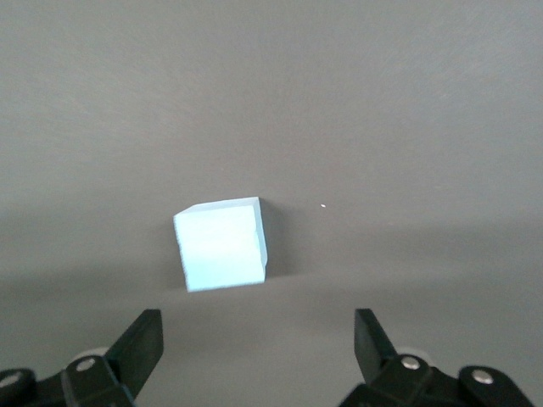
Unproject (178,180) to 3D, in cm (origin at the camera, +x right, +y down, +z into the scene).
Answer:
(-8.6, -2.2, 29.6)

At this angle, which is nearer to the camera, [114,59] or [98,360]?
[98,360]

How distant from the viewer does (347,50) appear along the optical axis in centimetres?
28.2

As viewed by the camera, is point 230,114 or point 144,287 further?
point 144,287

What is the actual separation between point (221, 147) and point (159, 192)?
7.0 centimetres

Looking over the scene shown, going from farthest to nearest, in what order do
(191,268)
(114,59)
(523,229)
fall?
(523,229), (114,59), (191,268)

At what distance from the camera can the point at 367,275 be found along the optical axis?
0.310 m

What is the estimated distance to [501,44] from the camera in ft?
0.925

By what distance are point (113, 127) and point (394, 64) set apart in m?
0.254

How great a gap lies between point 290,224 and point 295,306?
0.080 meters

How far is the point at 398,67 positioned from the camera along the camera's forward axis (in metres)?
0.284

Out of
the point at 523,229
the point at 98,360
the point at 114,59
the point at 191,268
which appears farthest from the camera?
the point at 523,229

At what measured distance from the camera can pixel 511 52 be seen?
0.928 feet

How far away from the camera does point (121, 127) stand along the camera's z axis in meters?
0.290

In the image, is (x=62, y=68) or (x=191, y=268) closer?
(x=191, y=268)

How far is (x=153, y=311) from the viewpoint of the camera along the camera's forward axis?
146 millimetres

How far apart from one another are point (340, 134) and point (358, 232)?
0.300 feet

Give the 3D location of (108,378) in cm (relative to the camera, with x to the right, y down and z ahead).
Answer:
(-5.0, 5.2, 9.8)

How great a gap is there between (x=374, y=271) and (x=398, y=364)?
21.2 centimetres

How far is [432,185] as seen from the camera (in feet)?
0.979

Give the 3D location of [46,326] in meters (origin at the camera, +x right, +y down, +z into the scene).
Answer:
(-0.220, 0.118, 0.315)

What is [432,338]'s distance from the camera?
0.319 m

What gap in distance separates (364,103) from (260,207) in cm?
13.1
